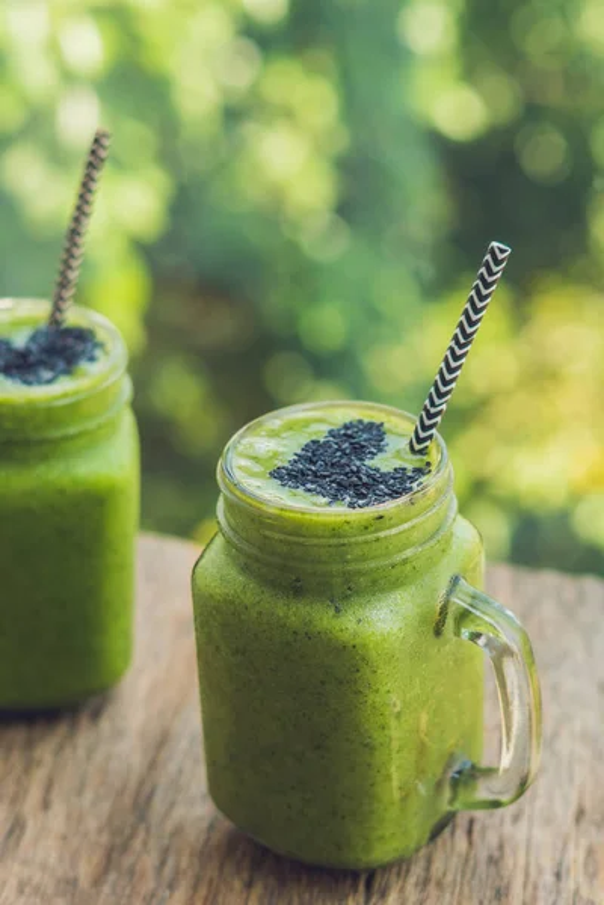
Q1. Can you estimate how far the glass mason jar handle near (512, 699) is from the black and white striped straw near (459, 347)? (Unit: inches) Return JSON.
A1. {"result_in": 4.3}

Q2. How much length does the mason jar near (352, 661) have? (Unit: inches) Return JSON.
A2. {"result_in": 5.5}

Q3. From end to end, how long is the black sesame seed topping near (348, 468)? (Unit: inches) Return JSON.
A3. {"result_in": 1.8}

